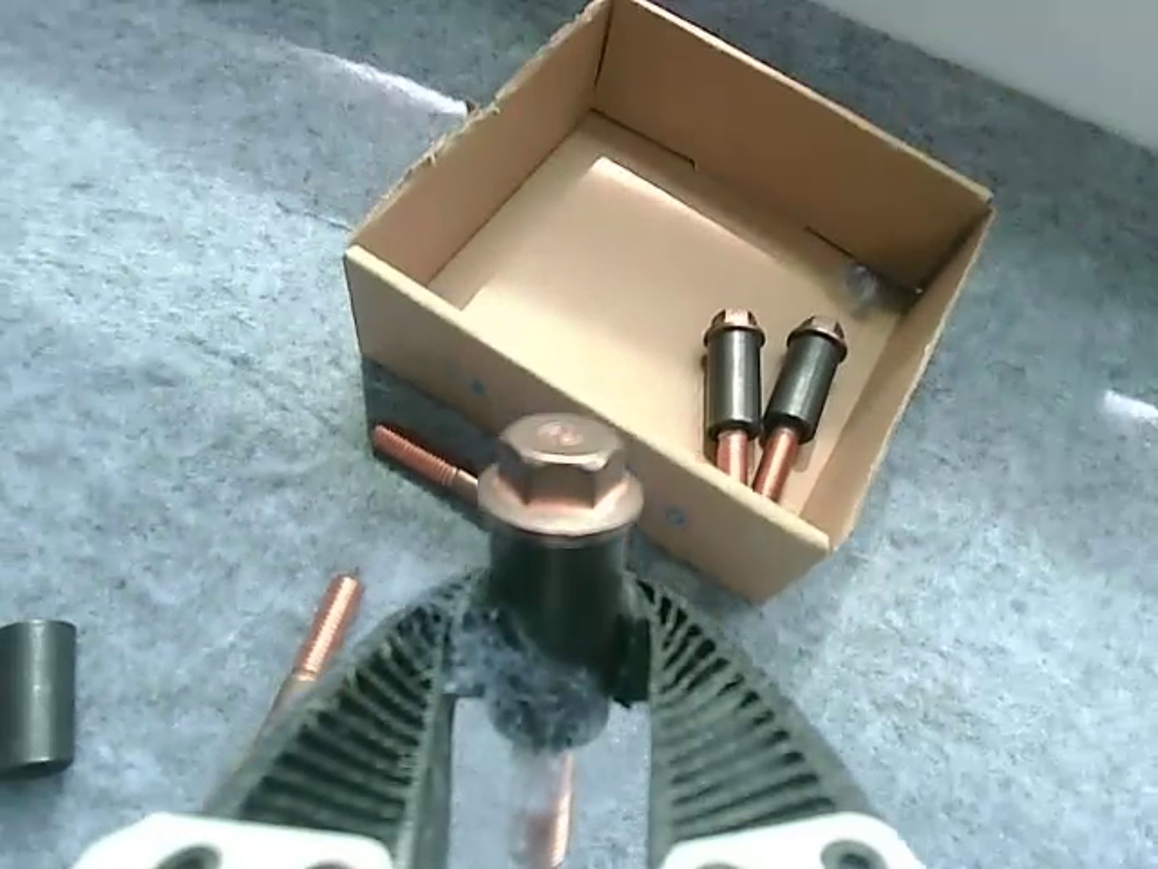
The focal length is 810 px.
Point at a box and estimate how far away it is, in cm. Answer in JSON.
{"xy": [648, 181], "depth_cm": 32.3}
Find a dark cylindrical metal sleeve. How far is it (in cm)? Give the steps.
Location: (38, 650)
Opposite edges: (37, 621), (37, 775)
Size in the image = 775 - 621 = 154 px
Real size ≈ 3.7 cm
Distance = focal length · real size / size in the image = 810 · 3.7 / 154 = 19.5 cm
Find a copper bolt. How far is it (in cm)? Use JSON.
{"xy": [388, 442], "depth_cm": 24.9}
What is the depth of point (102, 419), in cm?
24.3
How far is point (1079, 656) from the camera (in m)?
0.263
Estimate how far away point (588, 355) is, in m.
0.281
